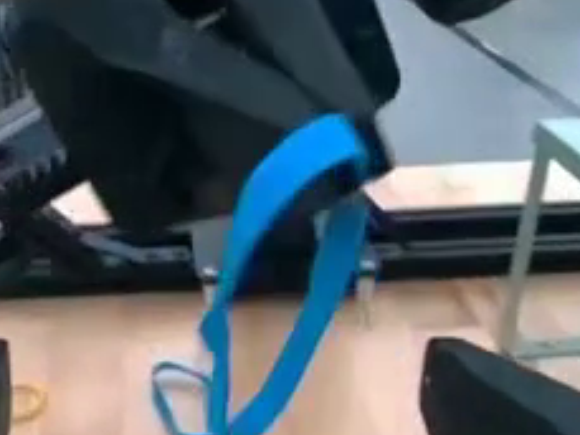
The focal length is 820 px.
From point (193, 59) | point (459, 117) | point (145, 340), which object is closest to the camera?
point (193, 59)

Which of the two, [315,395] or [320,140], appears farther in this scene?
[315,395]

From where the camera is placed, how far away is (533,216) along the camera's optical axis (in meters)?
0.489

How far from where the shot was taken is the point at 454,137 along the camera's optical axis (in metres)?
3.017

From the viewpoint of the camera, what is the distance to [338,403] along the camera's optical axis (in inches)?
19.06

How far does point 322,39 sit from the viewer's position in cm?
13.6

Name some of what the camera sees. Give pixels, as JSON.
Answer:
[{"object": "dangling blue rubber band", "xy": [267, 302]}]

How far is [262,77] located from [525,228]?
0.383 meters

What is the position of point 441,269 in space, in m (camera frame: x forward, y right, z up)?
(0.613, 0.105, -0.037)

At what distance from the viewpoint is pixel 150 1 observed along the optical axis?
0.158 metres

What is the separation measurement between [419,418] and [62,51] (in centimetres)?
37.0

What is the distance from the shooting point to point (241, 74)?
136mm

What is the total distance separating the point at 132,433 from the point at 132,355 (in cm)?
7.3

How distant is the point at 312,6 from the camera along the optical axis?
0.472 feet

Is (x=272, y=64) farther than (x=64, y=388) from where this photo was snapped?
No

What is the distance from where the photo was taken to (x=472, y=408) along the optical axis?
3.89 inches

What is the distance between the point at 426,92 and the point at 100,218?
289.3 cm

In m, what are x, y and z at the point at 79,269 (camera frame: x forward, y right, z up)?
(0.558, -0.147, -0.036)
